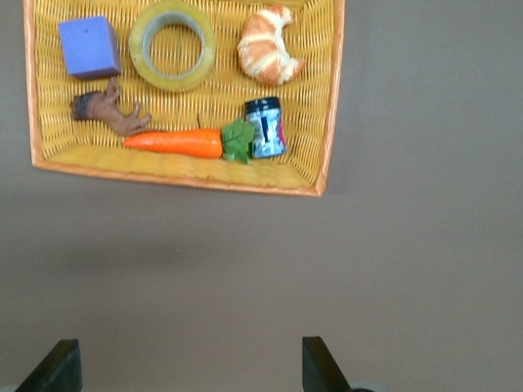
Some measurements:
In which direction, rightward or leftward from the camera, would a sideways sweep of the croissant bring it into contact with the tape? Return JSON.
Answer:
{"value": "leftward"}
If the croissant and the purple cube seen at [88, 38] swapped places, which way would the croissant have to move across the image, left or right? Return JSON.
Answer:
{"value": "left"}
